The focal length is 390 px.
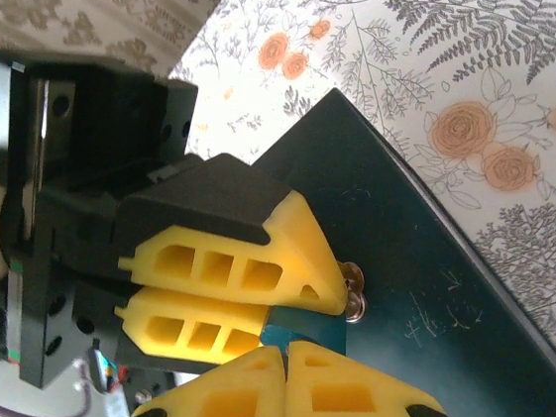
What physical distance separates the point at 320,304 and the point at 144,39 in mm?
543

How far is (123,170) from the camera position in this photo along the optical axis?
5.36 inches

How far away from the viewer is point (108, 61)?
13.0 cm

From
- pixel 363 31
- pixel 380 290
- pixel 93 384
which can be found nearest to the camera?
pixel 380 290

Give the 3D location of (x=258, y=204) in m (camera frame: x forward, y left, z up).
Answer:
(0.122, 0.006, 0.001)

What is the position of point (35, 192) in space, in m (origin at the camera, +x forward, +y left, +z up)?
(0.111, 0.070, 0.005)

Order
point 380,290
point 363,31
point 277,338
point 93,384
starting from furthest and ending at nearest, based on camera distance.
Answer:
point 93,384 > point 363,31 > point 380,290 > point 277,338

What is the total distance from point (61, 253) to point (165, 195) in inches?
1.32

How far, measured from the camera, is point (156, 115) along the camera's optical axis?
14.6cm

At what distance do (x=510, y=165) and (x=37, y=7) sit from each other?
538mm

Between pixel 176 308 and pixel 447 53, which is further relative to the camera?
pixel 447 53

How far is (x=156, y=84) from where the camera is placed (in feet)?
0.464

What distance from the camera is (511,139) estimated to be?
0.775 ft

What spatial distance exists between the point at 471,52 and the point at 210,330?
256 mm

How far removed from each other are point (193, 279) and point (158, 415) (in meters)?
0.054

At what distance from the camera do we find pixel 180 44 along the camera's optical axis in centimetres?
57.3

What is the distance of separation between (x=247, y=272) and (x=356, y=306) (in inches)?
1.91

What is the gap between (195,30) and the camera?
56.7 centimetres

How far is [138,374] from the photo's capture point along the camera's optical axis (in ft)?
1.311

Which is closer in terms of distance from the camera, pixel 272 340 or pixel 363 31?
pixel 272 340

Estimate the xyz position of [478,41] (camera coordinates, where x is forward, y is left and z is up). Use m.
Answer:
(0.264, -0.137, 0.115)

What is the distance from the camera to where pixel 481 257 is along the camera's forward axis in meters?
0.231

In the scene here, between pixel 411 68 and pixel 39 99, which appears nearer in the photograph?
pixel 39 99
